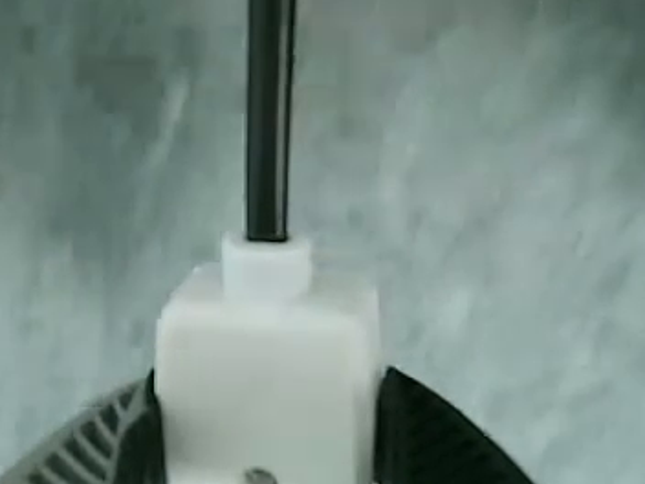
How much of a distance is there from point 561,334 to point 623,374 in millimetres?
21

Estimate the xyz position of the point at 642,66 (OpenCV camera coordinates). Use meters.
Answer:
(0.070, -0.039, 0.188)

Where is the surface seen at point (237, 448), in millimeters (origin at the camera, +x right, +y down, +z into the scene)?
(-12, 29, 114)

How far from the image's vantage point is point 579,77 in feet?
0.615

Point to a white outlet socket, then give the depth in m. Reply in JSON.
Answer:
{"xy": [270, 446], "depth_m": 0.113}

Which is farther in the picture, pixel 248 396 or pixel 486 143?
pixel 486 143

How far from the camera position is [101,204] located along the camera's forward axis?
0.185 m

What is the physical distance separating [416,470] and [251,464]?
0.081ft

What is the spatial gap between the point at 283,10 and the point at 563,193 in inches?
4.39

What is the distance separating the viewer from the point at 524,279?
203mm

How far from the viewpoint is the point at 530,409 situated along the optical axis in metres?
0.216

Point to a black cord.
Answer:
(275, 24)

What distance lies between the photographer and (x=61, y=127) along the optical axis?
17.9 centimetres

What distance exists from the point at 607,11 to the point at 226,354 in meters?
0.123

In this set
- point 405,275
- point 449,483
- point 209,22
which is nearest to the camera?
point 449,483

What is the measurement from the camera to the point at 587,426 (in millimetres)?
220

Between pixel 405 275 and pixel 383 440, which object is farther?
pixel 405 275

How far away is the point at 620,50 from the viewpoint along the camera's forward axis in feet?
0.612

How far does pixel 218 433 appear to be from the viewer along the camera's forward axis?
0.373ft
